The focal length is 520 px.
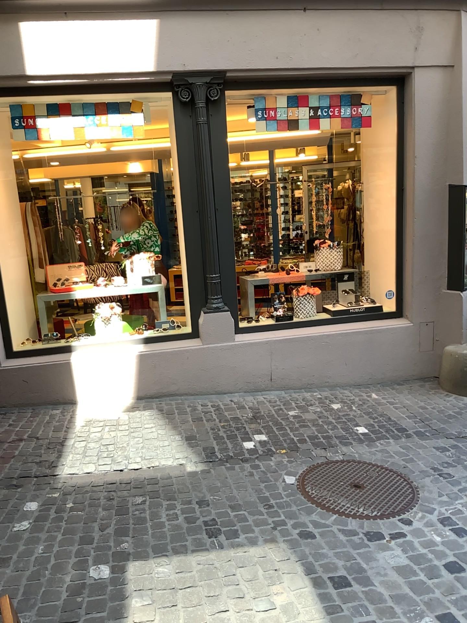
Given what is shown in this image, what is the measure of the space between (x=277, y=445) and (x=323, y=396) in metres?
1.07

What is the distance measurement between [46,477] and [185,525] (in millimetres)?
1102

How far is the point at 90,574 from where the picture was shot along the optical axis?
2.38 metres

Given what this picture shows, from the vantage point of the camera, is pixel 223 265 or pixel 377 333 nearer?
pixel 223 265

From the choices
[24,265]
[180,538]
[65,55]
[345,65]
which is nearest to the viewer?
[180,538]

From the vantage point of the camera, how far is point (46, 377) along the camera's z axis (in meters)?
4.48

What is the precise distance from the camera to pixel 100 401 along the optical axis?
4.54m

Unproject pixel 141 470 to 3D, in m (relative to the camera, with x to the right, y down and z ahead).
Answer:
(-0.62, 1.06, 3.44)

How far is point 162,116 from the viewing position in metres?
4.52

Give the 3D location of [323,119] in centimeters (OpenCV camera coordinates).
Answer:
(81, -172, 471)

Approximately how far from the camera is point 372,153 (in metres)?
4.90

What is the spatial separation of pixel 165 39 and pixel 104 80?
59 centimetres

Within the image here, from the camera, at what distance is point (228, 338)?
4758 mm

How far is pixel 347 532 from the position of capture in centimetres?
270

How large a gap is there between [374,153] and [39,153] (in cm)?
302

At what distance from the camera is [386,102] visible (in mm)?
4676

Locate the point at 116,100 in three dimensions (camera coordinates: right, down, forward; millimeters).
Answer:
(-979, -1746, 4328)

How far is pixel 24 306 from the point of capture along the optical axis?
4.92m

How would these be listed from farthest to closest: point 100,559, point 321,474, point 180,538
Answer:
point 321,474 > point 180,538 > point 100,559

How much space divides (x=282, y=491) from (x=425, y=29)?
4.06 m

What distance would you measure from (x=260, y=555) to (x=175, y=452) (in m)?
1.32

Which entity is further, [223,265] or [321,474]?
[223,265]

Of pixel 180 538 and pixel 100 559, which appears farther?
pixel 180 538
